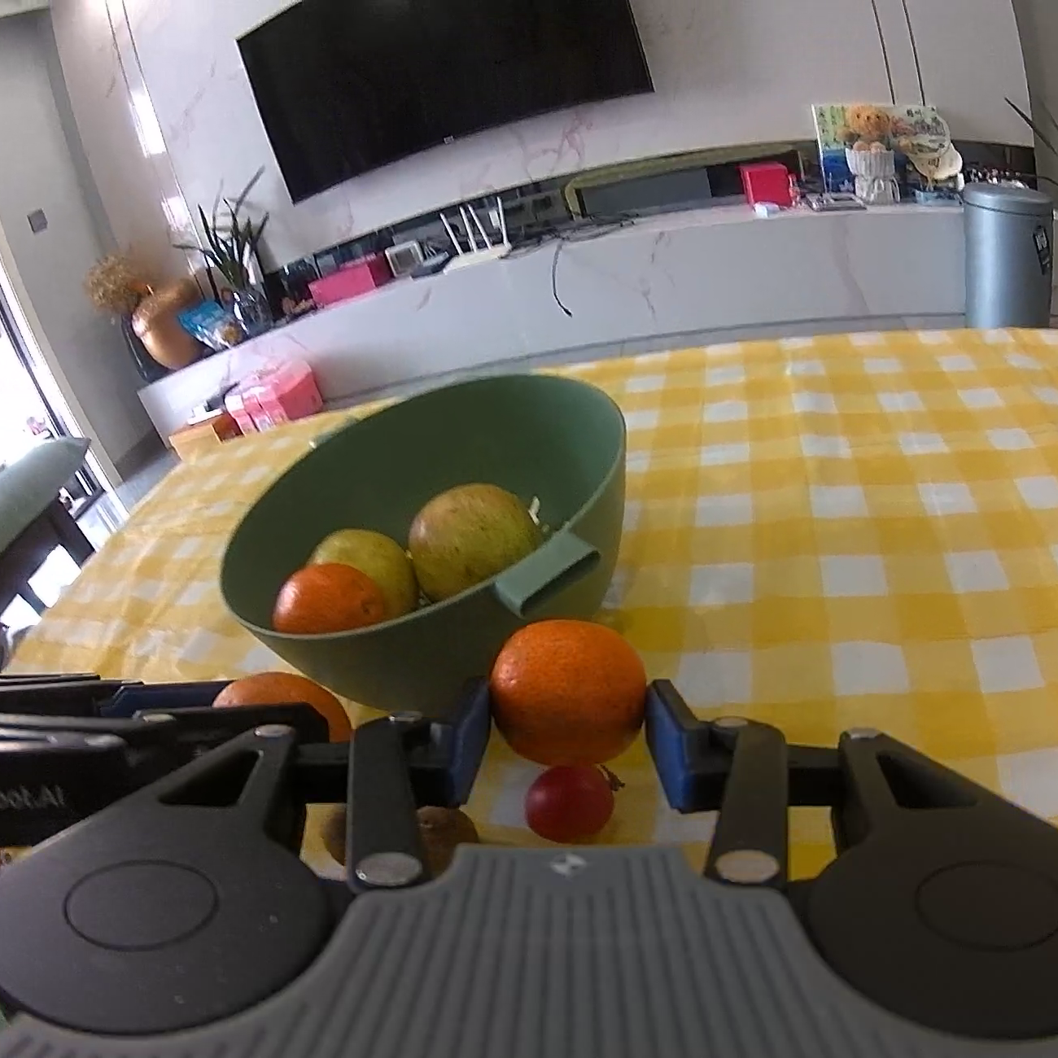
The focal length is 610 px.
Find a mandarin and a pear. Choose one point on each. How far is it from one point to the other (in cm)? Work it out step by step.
Mandarin: at (567, 684), depth ≈ 13.4 cm
Pear: at (472, 531), depth ≈ 25.8 cm
Gap in the image plane ≈ 5.6 cm
Depth gap = 25.8 - 13.4 = 12.4 cm
Straight-line distance = √(gap in the image plane² + depth gap²) = √(5.6² + 12.4²) = 13.6 cm
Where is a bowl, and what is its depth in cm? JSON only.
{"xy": [535, 435], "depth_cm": 32.6}
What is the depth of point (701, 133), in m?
1.43
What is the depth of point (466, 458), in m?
0.35
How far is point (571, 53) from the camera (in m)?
1.25
